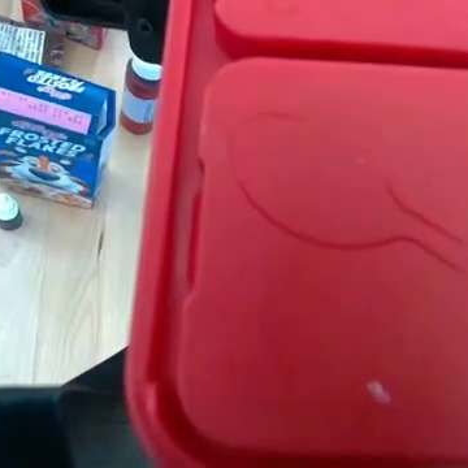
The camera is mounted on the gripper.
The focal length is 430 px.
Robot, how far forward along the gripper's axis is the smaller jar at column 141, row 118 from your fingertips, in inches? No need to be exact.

The smaller jar at column 141, row 118: 12 inches.

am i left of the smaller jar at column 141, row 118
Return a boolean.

False

